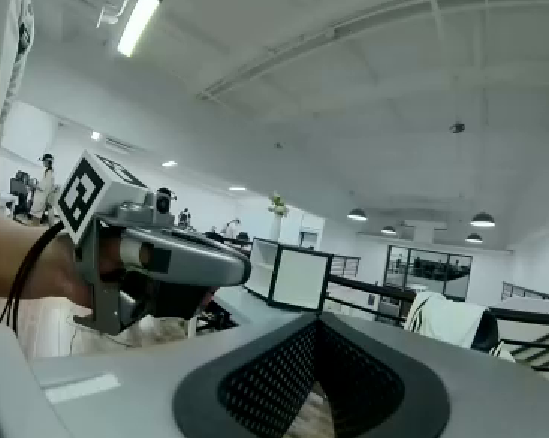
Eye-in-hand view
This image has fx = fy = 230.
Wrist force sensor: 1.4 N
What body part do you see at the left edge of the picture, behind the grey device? Arm
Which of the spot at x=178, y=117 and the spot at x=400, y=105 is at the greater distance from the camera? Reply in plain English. The spot at x=178, y=117, by depth.
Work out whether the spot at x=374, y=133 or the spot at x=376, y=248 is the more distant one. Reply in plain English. Probably the spot at x=376, y=248.
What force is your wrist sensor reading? 1.4 N
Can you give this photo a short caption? Wide view of a bright, open indoor workspace
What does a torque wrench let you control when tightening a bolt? How much torque is applied
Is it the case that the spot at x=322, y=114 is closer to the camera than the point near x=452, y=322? No
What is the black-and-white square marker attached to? The device on the person's arm
